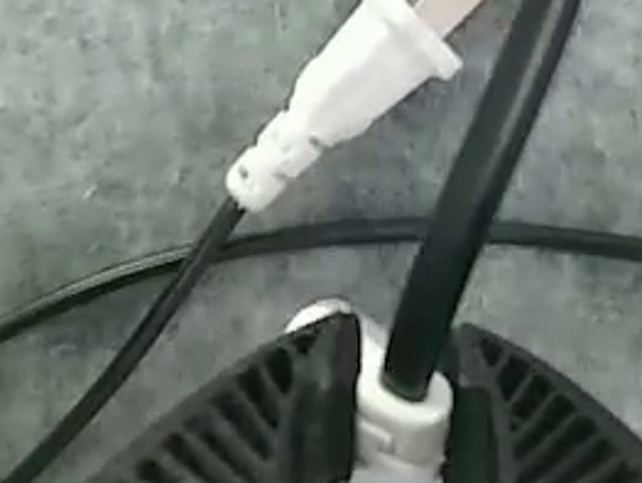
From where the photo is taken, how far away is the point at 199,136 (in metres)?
0.180

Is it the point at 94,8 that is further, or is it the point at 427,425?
the point at 94,8

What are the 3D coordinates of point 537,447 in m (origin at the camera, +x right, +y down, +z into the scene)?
(0.022, 0.021, 0.109)

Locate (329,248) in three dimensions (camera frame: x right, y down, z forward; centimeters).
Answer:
(0.1, 0.1, 17.6)

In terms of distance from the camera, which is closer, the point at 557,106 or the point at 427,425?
the point at 427,425

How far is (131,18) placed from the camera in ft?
0.595

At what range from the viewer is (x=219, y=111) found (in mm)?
179

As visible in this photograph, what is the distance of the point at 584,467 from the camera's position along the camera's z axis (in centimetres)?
10.5

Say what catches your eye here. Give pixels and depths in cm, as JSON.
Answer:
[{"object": "loose white two-prong plug", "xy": [383, 57], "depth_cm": 15.1}]

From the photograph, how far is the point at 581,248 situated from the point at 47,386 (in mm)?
89

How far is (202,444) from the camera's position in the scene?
0.107 metres

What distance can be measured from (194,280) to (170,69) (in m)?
0.034

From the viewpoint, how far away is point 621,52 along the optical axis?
16.5 cm

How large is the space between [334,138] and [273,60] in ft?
0.076

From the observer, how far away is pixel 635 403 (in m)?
0.167

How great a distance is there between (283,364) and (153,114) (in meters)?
0.070

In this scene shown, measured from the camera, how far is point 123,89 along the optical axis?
0.182 meters
